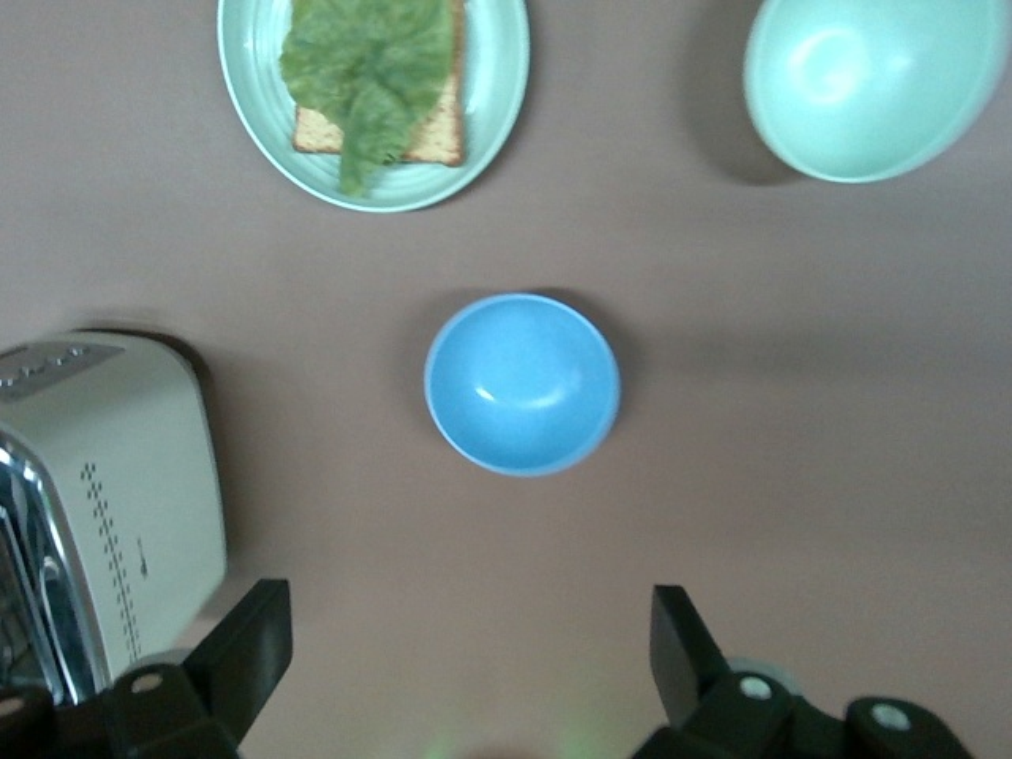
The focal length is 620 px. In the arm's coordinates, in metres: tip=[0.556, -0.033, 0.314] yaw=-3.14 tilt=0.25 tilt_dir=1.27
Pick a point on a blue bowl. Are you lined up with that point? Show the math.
Blue bowl: at (522, 372)
Spot straight below the gripper: (528, 337)
Offset right in the image ~ -0.004 m
Offset up in the image ~ -0.029 m
Image right, in the arm's axes = (cos(yaw), sin(yaw)) = (cos(-3.14), sin(-3.14)) = (-1.000, -0.002)
Image up, in the arm's axes = (-sin(yaw), cos(yaw)) = (0.002, -1.000)
Move = offset right * image right + offset up * image up = -0.004 * (-1.000, -0.002) + (-0.029) * (0.002, -1.000) = (0.004, 0.029) m
New position = tip + move = (0.556, -0.033) + (0.004, 0.029) = (0.560, -0.004) m
Distance to move = sqrt(0.004**2 + 0.029**2) = 0.029 m
Lined up (within 0.02 m)? 0.029 >= 0.02, so no
